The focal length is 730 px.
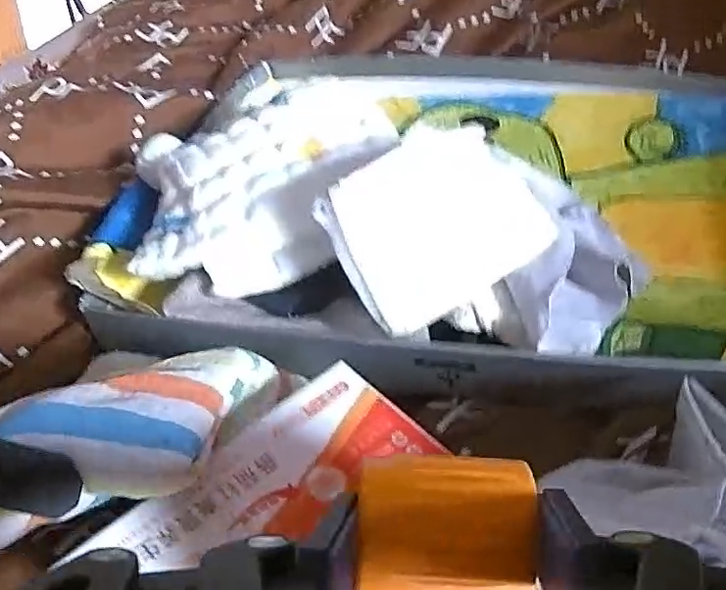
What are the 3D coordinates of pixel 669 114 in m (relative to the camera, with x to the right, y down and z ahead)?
(0.194, -0.119, 0.427)

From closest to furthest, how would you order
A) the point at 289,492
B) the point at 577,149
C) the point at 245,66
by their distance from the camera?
the point at 289,492, the point at 577,149, the point at 245,66

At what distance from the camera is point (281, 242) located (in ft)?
0.999

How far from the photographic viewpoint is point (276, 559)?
0.092 m

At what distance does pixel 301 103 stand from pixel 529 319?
160 millimetres

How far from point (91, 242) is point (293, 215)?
0.111 meters

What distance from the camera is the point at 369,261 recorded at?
0.913ft

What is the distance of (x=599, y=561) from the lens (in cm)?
8.7

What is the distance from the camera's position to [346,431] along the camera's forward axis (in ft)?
0.784

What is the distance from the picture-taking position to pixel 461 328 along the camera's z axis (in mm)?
283

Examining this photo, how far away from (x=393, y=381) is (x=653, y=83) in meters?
0.285

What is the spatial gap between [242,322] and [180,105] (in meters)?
0.197

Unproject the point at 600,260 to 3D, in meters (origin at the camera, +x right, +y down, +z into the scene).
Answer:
(0.101, -0.016, 0.300)

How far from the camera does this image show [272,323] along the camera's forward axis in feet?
0.971

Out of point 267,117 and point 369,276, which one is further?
point 267,117

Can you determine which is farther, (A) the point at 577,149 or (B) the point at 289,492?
(A) the point at 577,149

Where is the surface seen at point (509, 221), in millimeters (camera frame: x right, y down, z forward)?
(57, -29, 281)

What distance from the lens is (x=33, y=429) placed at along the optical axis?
0.194 metres

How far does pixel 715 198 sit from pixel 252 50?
0.330 metres

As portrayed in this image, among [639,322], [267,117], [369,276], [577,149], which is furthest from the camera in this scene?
[577,149]

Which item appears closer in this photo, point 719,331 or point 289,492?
point 289,492

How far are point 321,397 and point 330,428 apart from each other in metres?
0.014

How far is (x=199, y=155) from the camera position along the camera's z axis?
1.086 ft
